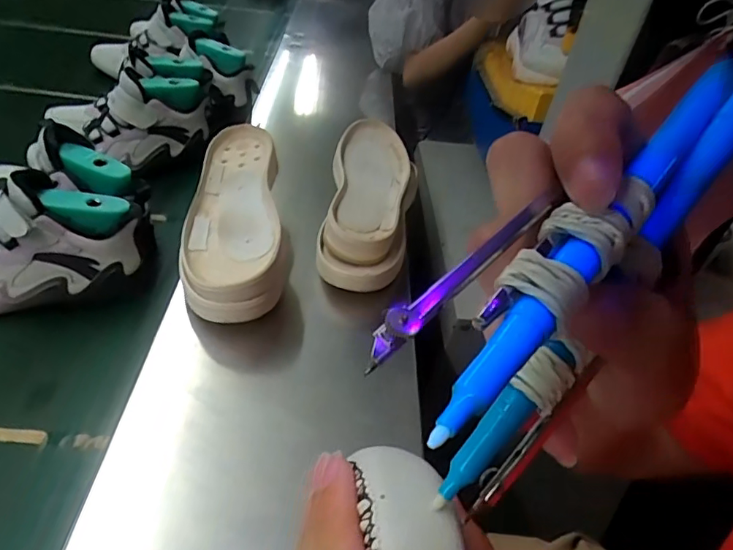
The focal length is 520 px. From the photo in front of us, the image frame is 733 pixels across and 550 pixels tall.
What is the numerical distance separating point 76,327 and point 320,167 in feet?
3.88

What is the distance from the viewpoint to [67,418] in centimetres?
41.0

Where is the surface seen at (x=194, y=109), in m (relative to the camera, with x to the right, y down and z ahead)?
(-0.225, -0.216, 0.669)

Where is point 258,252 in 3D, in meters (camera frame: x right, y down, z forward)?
(-0.101, -0.021, 0.478)

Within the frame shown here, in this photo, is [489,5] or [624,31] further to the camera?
[489,5]

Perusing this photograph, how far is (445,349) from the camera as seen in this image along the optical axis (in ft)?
2.04

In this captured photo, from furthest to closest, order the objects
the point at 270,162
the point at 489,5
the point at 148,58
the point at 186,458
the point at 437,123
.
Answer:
the point at 437,123 → the point at 489,5 → the point at 148,58 → the point at 270,162 → the point at 186,458

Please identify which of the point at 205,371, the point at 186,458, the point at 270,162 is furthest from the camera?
the point at 270,162

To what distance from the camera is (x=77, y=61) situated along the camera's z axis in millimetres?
1000

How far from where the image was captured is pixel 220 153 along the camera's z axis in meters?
0.59

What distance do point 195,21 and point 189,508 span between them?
75.5 cm

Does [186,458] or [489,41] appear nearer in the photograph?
[186,458]

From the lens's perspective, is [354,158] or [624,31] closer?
[624,31]

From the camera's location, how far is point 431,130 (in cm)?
116.6

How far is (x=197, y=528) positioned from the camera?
33.6 cm

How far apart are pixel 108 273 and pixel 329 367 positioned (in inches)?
9.07

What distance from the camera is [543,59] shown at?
66.1 cm

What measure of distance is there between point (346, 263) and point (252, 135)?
19.8 cm

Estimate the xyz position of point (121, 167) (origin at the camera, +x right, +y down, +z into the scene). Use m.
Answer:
(-0.243, -0.106, 0.505)

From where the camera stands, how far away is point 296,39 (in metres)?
1.07

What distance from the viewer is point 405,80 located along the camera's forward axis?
0.99m

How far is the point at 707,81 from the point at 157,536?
1.222 ft

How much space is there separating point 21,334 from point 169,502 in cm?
23.6
